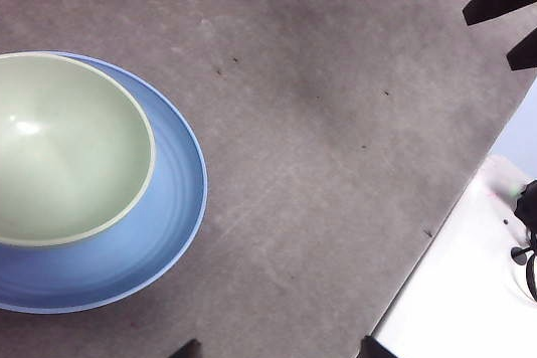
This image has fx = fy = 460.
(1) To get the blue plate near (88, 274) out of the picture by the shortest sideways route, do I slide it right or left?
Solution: left
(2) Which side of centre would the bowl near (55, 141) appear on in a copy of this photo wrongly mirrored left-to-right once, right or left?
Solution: right
